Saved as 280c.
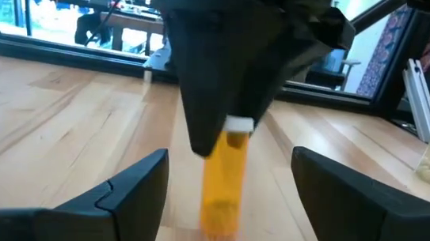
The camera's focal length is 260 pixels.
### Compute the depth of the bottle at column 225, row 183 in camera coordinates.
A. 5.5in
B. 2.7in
A

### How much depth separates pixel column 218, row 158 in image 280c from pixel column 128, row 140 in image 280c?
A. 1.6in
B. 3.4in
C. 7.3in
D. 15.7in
B

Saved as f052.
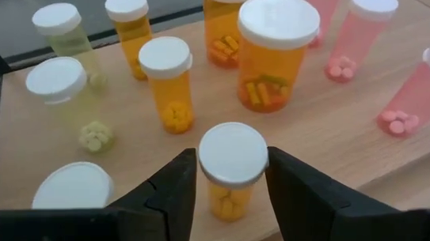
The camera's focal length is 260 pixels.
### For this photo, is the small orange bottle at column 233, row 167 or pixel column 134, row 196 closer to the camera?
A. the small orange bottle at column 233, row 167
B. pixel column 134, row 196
B

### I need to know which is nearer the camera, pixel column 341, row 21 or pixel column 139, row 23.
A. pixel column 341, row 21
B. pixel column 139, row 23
B

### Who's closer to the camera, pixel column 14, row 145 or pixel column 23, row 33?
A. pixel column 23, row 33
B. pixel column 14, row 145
B

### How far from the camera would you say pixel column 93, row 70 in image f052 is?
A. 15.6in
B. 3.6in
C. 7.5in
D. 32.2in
C

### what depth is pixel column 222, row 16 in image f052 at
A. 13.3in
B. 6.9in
B

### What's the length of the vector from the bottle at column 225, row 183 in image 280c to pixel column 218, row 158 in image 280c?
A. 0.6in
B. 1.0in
A

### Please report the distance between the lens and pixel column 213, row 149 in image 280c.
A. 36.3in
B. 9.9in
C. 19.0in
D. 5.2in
D

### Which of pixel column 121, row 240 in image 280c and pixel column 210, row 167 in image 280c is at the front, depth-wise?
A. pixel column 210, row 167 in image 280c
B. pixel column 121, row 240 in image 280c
B

